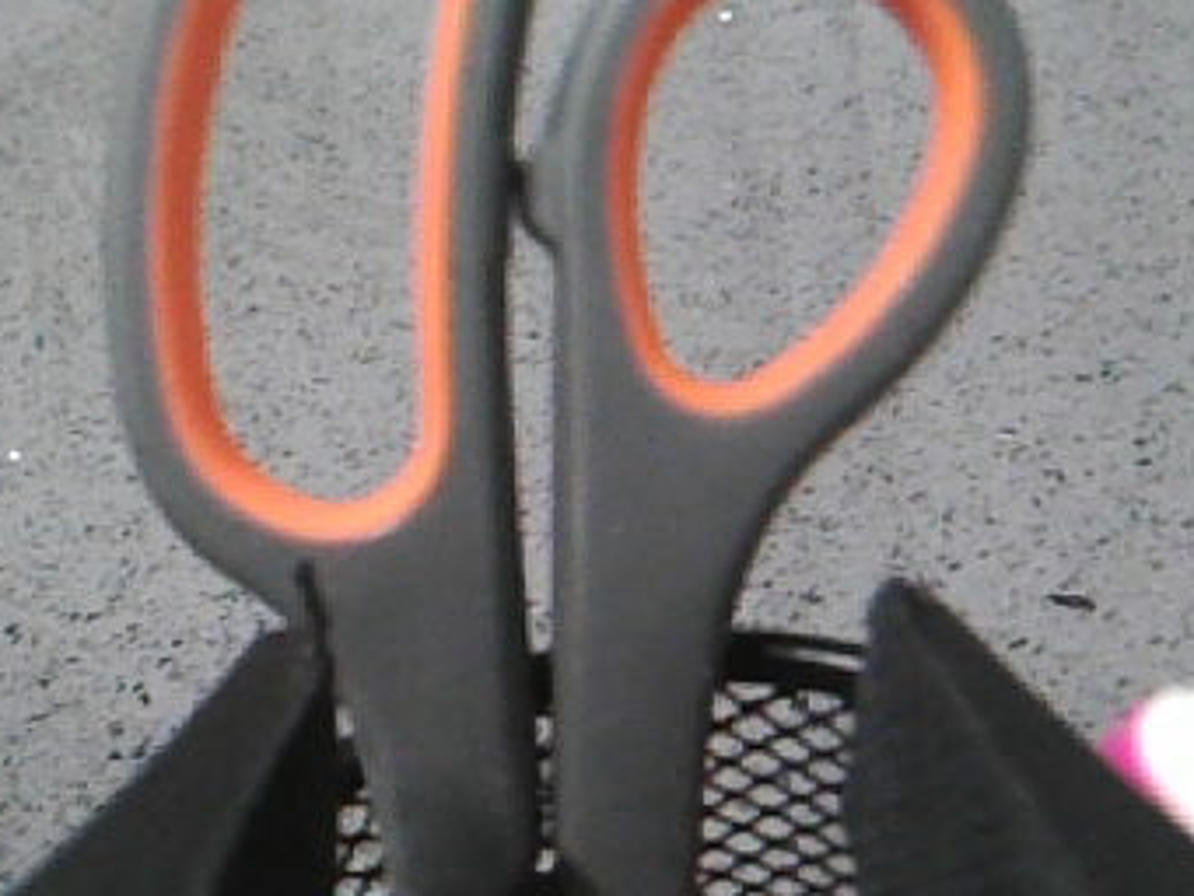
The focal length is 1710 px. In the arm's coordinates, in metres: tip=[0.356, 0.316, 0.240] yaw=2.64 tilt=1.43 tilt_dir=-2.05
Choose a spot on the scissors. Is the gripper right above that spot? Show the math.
Scissors: pixel (674, 456)
Going straight down, the gripper lands at: (614, 737)
Offset right in the picture ≈ 0.009 m
Offset up in the picture ≈ -0.001 m
Picture right, in the arm's axes = (cos(yaw), sin(yaw)) = (cos(2.64), sin(2.64)) = (-0.877, 0.481)
Picture up, in the arm's axes = (-sin(yaw), cos(yaw)) = (-0.481, -0.877)
Move = offset right × picture right + offset up × picture up = 0.009 × (-0.877, 0.481) + (-0.001) × (-0.481, -0.877) = (-0.007, 0.005) m
Target = tip + move = (0.356, 0.316) + (-0.007, 0.005) = (0.349, 0.321) m
Length of the move = √((-0.007)² + 0.005²) = 0.009 m
Lined up (within 0.02 m)? 0.009 < 0.02, so yes
